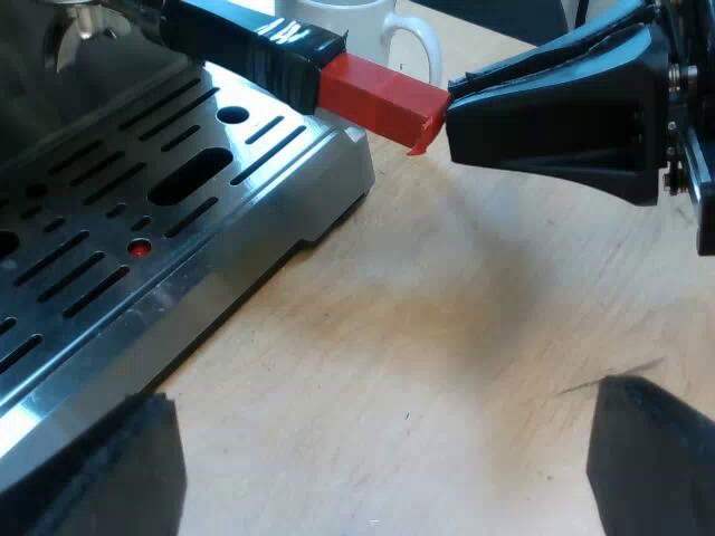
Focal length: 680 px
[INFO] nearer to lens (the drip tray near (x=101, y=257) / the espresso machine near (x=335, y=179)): drip tray
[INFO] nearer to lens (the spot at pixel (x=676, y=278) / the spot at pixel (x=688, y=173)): spot at pixel (x=688, y=173)
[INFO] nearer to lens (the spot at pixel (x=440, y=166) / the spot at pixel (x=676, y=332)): spot at pixel (x=676, y=332)
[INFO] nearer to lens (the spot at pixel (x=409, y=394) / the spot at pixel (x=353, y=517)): spot at pixel (x=353, y=517)
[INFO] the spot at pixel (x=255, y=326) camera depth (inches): 14
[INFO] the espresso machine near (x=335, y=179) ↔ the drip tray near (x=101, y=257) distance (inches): 5
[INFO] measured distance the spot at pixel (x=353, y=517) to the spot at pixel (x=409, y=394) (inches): 3
